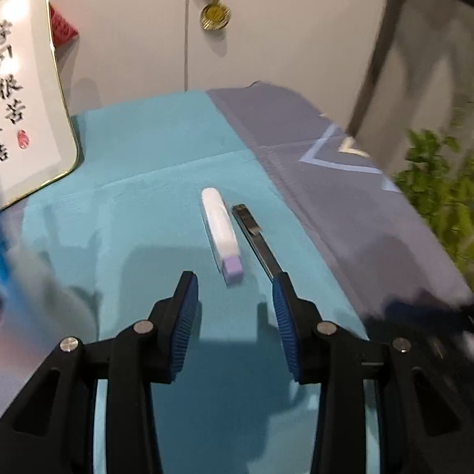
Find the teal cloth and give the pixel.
<154, 210>

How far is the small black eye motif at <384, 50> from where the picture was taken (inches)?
Not in view

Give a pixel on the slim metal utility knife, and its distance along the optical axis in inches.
<258, 241>, 7.7 inches

